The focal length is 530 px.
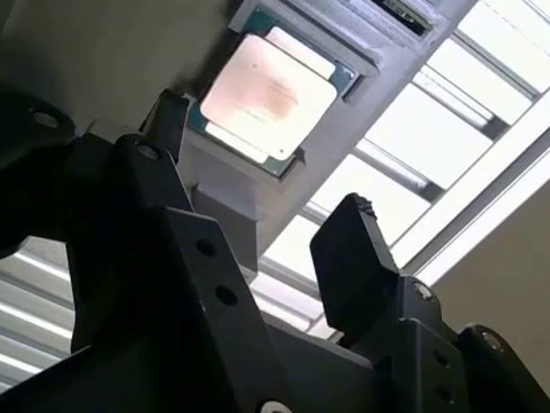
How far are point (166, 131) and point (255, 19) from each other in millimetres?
81

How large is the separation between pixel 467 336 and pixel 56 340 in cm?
24.6

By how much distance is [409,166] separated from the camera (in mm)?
245

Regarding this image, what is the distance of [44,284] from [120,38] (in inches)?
5.59

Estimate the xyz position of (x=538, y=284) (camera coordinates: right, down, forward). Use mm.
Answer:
(687, 201, 1422)

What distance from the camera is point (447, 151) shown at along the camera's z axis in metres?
0.24

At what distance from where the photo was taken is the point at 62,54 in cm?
19.7

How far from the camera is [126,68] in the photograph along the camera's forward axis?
0.664ft

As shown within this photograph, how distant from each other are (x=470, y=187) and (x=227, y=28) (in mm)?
136

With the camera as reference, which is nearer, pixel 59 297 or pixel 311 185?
pixel 311 185

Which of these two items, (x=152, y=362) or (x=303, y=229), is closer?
(x=152, y=362)

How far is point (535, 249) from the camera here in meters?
1.35

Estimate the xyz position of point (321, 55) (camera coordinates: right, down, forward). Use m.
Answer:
(0.017, -0.056, 0.193)

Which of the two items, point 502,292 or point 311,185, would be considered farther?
point 502,292

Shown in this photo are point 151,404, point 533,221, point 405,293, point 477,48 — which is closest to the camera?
point 151,404

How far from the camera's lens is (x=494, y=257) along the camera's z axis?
4.472 ft

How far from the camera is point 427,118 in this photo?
232mm

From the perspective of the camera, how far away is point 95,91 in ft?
0.68

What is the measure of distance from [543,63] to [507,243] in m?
1.22

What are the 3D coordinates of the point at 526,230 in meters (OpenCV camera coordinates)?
(0.609, 0.057, 1.317)

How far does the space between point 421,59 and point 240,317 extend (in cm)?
16.3

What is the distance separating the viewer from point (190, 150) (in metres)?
0.22

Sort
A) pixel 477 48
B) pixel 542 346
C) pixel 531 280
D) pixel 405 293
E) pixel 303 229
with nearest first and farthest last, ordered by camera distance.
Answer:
pixel 405 293 < pixel 477 48 < pixel 303 229 < pixel 531 280 < pixel 542 346
